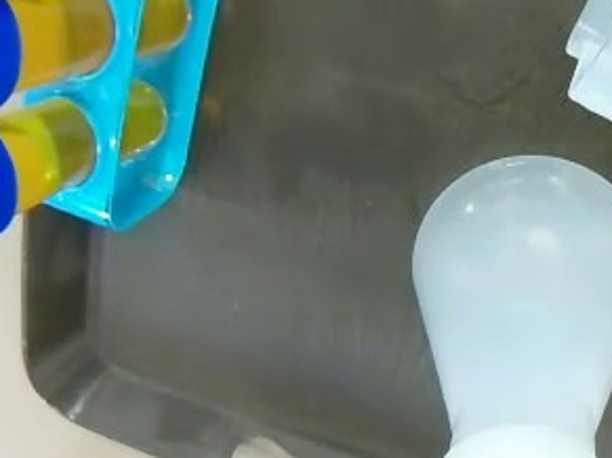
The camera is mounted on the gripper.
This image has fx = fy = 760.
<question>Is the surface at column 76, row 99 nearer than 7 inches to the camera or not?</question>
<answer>nope</answer>
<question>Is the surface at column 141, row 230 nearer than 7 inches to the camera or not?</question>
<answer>nope</answer>
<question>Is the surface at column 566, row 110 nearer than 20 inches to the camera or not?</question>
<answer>yep</answer>
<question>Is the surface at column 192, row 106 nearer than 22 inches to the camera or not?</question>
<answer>yep</answer>
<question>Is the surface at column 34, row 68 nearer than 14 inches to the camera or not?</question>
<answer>yep</answer>
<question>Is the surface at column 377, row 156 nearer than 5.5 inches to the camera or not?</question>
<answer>nope</answer>
